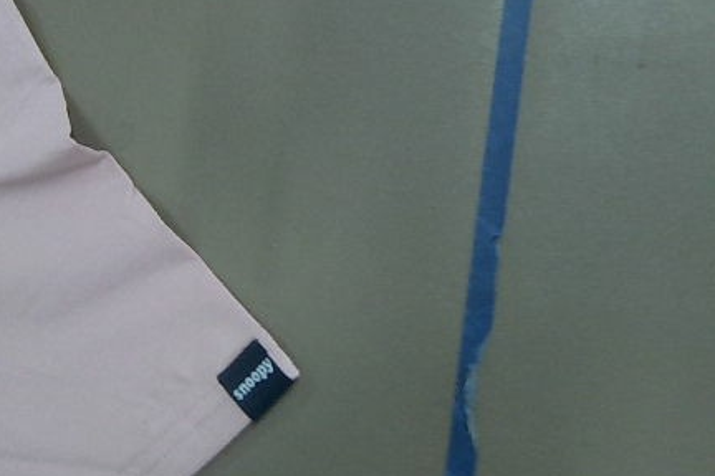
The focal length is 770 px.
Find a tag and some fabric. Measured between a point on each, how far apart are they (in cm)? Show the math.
Tag: pixel (254, 380), depth ≈ 26.6 cm
Fabric: pixel (33, 339), depth ≈ 27.9 cm
Offset in the image plane ≈ 8.3 cm
Depth offset = 27.9 − 26.6 = 1.3 cm
Total distance = √(offset in the image plane² + depth offset²) = √(8.3² + 1.3²) = 8.4 cm
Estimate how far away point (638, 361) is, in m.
0.251
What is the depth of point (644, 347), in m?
0.251
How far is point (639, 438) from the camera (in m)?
0.246
